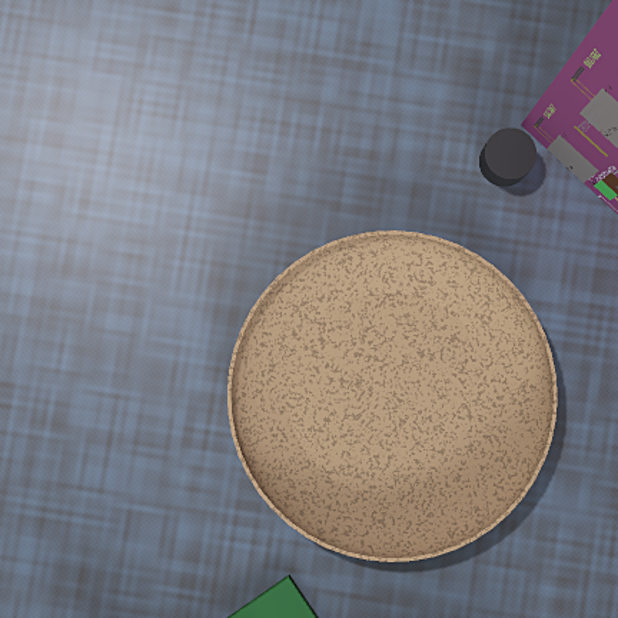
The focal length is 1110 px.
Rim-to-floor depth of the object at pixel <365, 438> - 0.8 inches
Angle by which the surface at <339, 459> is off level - 0 degrees
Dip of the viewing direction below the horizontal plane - 86 degrees
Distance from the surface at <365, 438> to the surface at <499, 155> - 6.5 inches
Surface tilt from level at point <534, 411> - 35 degrees
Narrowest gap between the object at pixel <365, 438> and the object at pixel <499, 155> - 1.6 inches
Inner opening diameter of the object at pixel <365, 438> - 6.5 inches
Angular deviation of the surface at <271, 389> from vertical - 69 degrees
